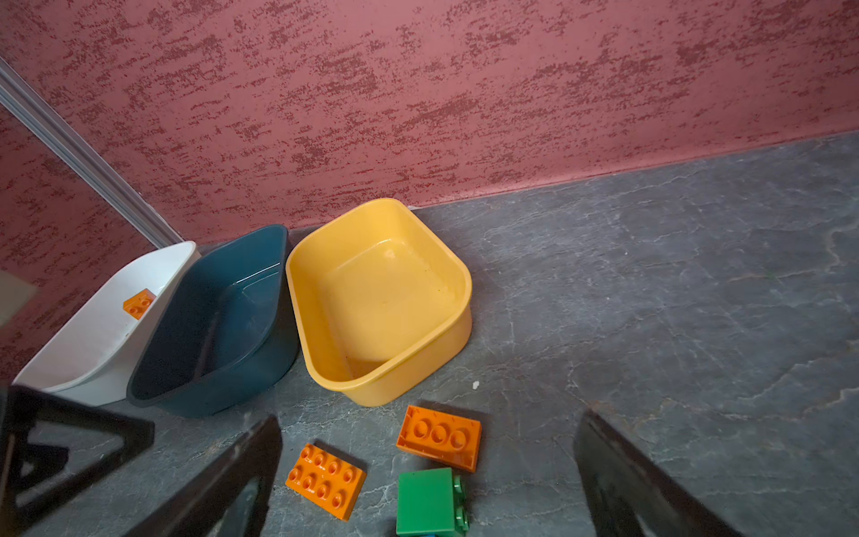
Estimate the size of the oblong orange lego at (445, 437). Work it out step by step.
Actual size ≈ 6.6 cm
Endpoints: (402, 424), (478, 448)
Size in pixels = sqrt((478 - 402)^2 + (448 - 424)^2) = 80 px
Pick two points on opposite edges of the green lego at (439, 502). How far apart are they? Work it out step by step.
Actual size ≈ 4.4 cm
Endpoints: (397, 502), (463, 502)
Size in pixels = 463 - 397 = 66 px
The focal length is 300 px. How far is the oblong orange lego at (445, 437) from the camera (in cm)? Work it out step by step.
Distance from the camera = focal length * actual size / size in pixels = 300 * 6.6 / 80 = 24.8 cm
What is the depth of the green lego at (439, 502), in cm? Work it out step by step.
Distance from the camera = focal length * actual size / size in pixels = 300 * 4.4 / 66 = 20.0 cm
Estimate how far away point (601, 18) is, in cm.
33.1
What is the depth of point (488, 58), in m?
0.37
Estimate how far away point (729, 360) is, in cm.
22.9
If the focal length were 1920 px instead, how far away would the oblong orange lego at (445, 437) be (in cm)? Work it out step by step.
Distance from the camera = focal length * actual size / size in pixels = 1920 * 6.6 / 80 = 158.4 cm
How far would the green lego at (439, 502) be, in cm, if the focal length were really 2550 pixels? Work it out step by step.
Distance from the camera = focal length * actual size / size in pixels = 2550 * 4.4 / 66 = 170.0 cm
